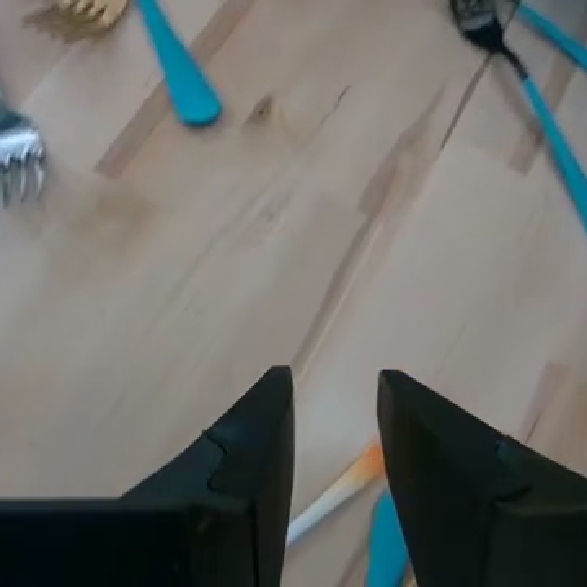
Check the distance from my fingertips to the orange-and-white handle at x=338, y=488.
[1] 4.3 cm
[2] 7.1 cm
[3] 2.6 cm
[4] 11.7 cm
4
